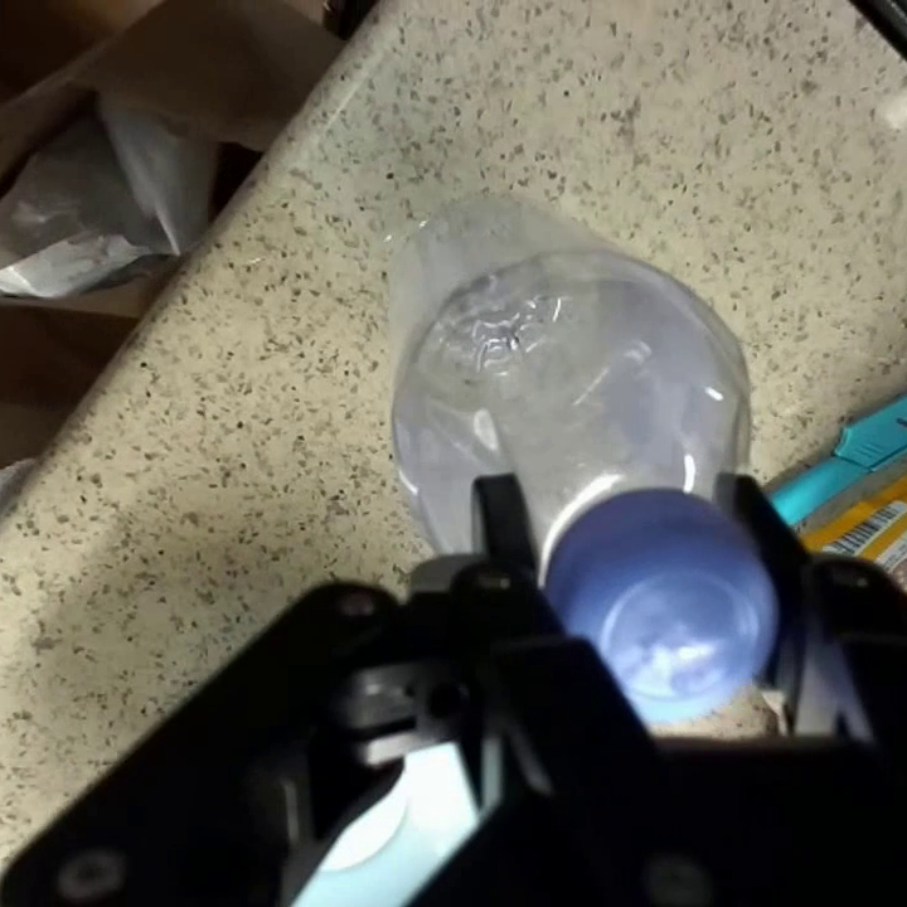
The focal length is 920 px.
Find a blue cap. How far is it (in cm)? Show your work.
Location: (670, 619)
Endpoints: (595, 507), (747, 686)
Size in pixels = √((747 − 595)² + (686 − 507)²) = 235 px
Physical size ≈ 3.5 cm
Distance from the camera = focal length × physical size / size in pixels = 920 × 3.5 / 235 = 13.7 cm
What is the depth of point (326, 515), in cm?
41.3
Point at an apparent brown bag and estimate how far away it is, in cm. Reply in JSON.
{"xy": [236, 76], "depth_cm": 74.6}
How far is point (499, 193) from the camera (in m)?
0.403
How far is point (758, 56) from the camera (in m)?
0.415
